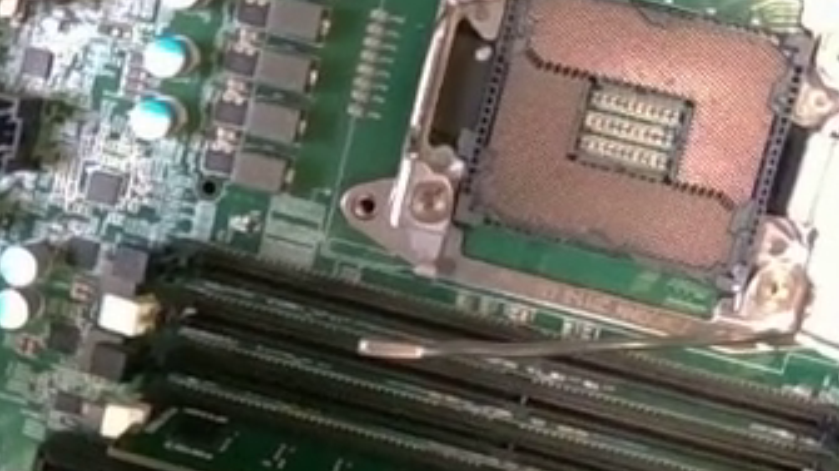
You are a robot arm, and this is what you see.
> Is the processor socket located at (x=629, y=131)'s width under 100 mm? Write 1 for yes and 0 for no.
1
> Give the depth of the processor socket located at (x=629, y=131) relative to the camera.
Approximately 197 mm.
